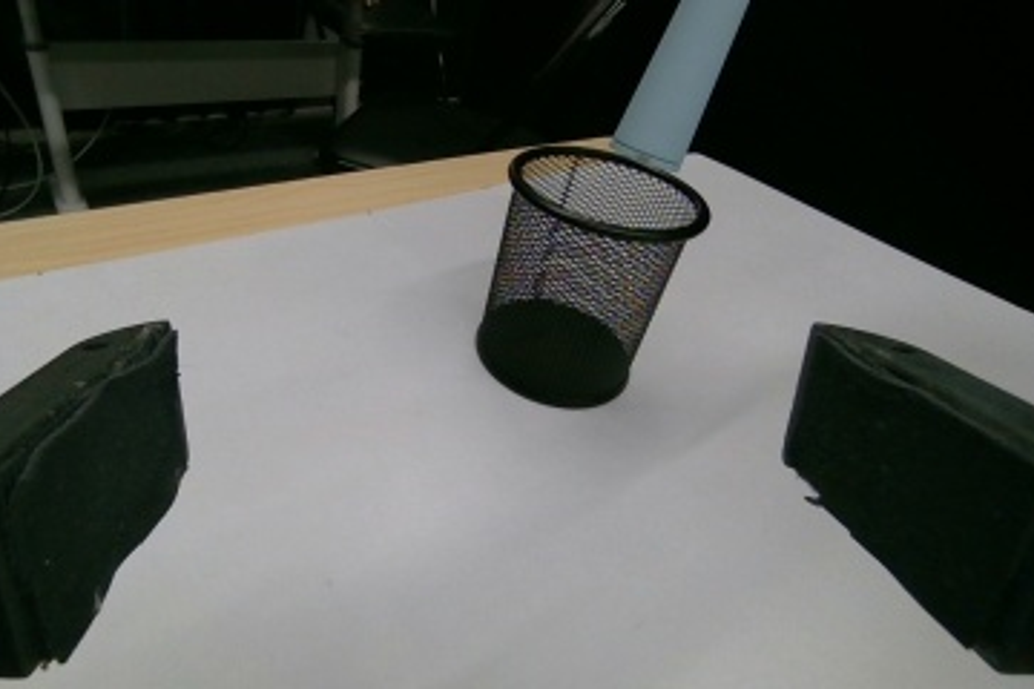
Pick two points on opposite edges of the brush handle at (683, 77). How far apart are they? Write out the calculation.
Actual size: about 2.5 cm
Opposite edges: (650, 63), (711, 89)
Apparent size = sqrt((711 - 650)^2 + (89 - 63)^2) = 66 px
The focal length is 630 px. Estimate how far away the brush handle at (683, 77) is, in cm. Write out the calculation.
Depth = focal length * actual size / apparent size = 630 * 2.5 / 66 = 23.9 cm
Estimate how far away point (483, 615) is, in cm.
21.6
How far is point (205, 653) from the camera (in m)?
0.19
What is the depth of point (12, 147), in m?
1.71
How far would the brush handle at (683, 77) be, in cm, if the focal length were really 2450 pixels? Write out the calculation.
Depth = focal length * actual size / apparent size = 2450 * 2.5 / 66 = 92.8 cm
